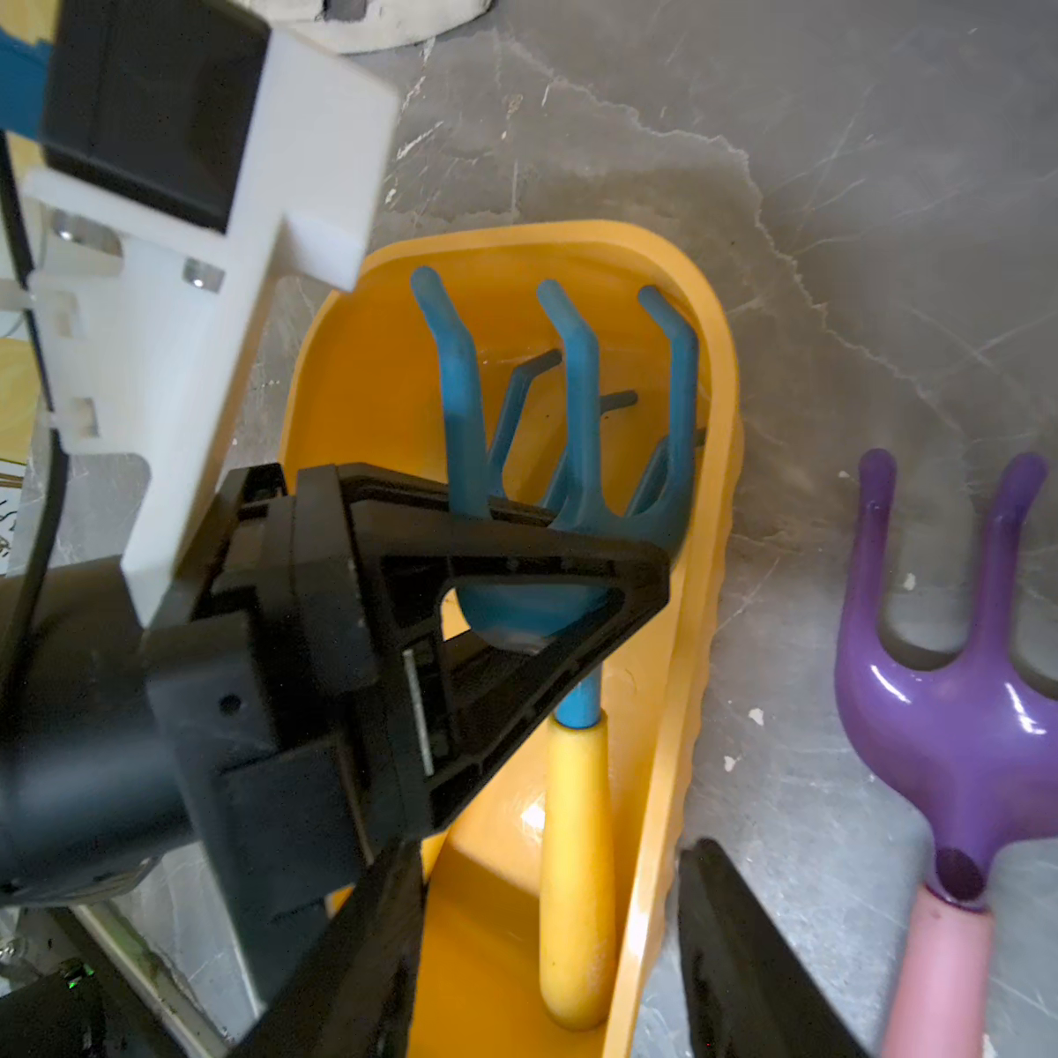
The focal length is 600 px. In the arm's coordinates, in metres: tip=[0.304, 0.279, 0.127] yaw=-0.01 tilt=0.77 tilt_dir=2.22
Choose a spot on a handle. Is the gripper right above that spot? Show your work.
Handle: pixel (577, 857)
Where the gripper would land: (667, 781)
Error right in the picture ≈ -0.034 m
Error up in the picture ≈ -0.028 m
Picture right, in the arm's axes = (cos(yaw), sin(yaw)) = (cos(-0.01), sin(-0.01)) = (1.000, -0.010)
Picture up, in the arm's axes = (-sin(yaw), cos(yaw)) = (0.010, 1.000)
Move = error right × picture right + error up × picture up = -0.034 × (1.000, -0.010) + (-0.028) × (0.010, 1.000) = (-0.034, -0.028) m
Target = tip + move = (0.304, 0.279) + (-0.034, -0.028) = (0.270, 0.251) m
Length of the move = √((-0.034)² + (-0.028)²) = 0.044 m
Lined up (within 0.02 m)? 0.044 ≥ 0.02, so no
